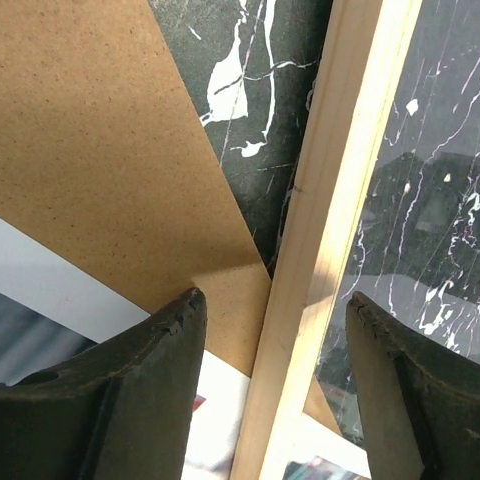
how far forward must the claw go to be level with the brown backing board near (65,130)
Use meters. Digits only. 0.005
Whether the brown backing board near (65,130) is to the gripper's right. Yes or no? No
